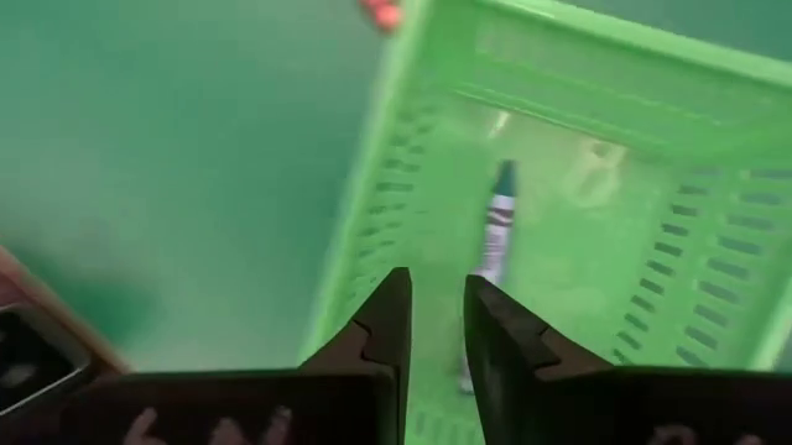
What direction, left or right, puts the gripper in line with the green tray at (594,186)?
Right.
How far does the arm still need to advance before the fingertips are even with the green tray at (594,186)? Don't use digits.
Two inches.
